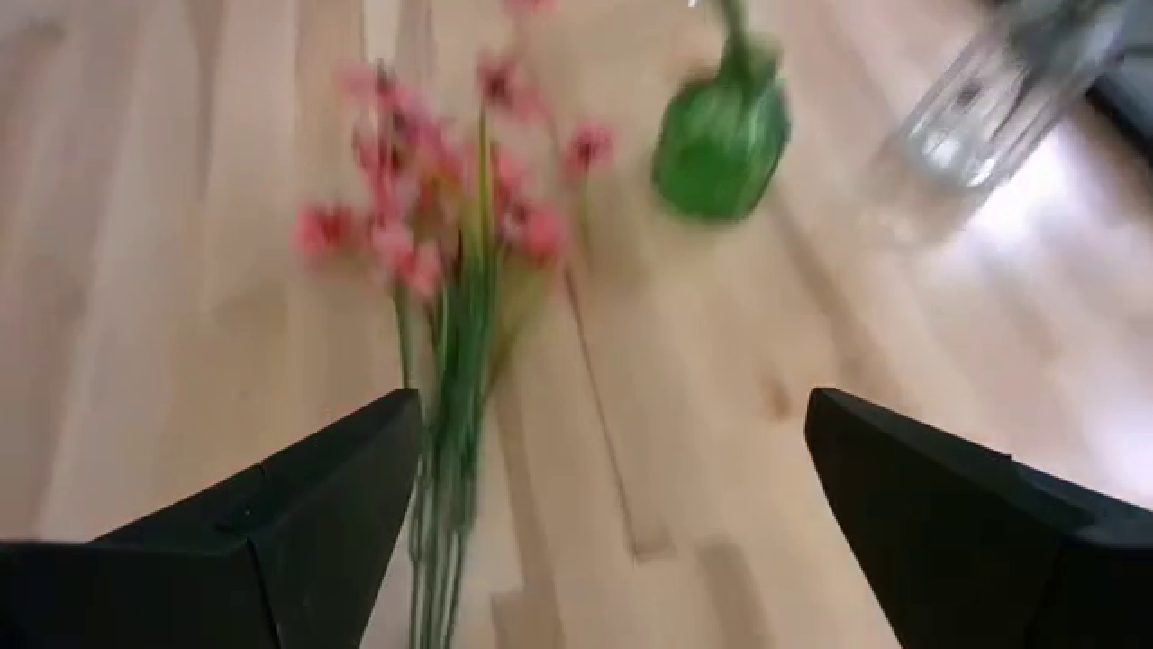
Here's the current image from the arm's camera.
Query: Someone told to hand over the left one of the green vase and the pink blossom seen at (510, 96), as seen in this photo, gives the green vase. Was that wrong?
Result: Yes.
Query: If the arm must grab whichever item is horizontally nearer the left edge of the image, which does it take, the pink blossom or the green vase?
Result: The pink blossom.
